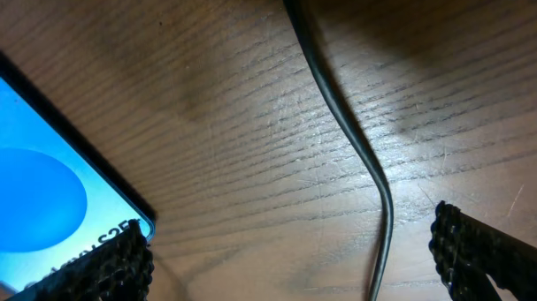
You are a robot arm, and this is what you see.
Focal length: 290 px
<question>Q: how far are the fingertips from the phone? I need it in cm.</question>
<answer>Estimated at 13.3 centimeters.</answer>
